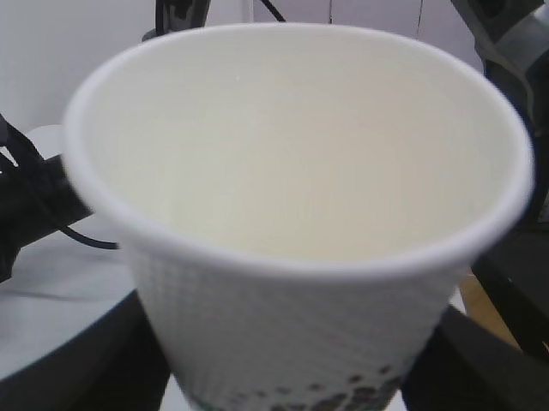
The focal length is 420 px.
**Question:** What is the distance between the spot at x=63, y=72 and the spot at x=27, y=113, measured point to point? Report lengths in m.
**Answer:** 0.084 m

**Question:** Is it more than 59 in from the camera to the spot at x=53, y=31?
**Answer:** Nope

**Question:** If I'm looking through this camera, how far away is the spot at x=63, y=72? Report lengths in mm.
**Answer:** 658 mm

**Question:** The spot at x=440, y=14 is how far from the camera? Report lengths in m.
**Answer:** 1.619 m

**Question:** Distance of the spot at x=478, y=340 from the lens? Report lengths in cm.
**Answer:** 7.7 cm

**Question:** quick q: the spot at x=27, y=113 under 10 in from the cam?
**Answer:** Nope

